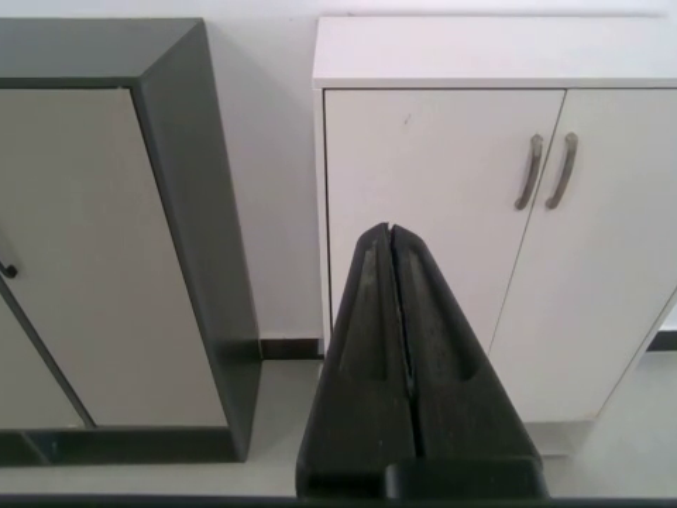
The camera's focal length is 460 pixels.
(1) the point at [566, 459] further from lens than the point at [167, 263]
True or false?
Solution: True.
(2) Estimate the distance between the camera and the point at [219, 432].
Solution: About 81.4 centimeters.
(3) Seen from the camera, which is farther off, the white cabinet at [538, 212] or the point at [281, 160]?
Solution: The point at [281, 160].
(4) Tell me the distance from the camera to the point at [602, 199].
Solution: About 50.7 centimeters.
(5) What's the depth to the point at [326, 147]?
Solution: About 46.5 centimeters.
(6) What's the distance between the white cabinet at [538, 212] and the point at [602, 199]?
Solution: About 7.2 centimeters.
